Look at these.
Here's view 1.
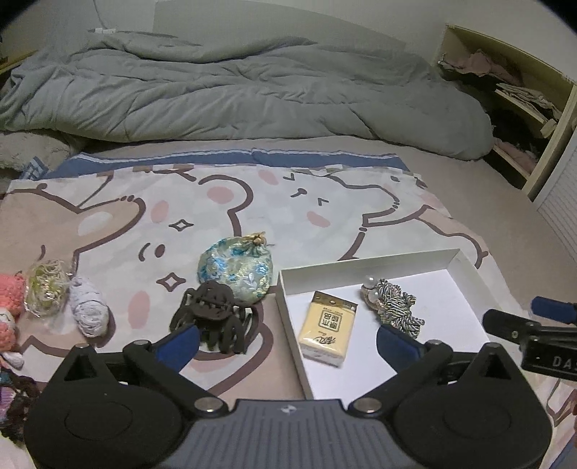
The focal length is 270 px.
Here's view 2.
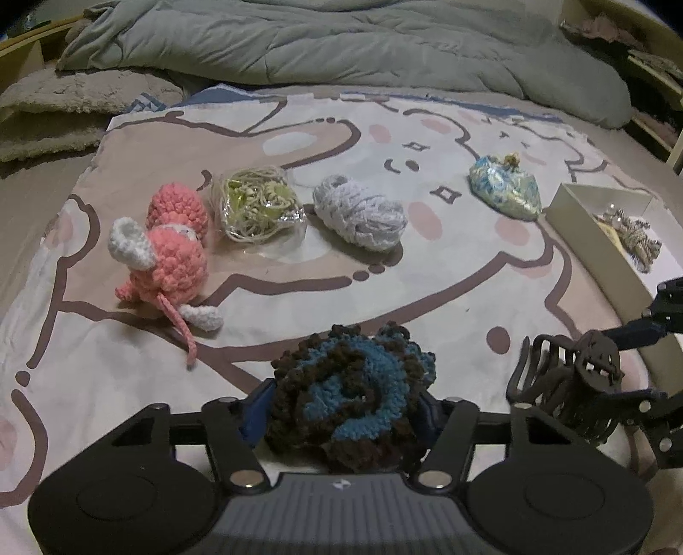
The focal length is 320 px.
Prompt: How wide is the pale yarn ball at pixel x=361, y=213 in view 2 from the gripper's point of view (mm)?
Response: Just about 45 millimetres.

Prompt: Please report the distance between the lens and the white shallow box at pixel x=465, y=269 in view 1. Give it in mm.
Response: It's about 380 millimetres away.

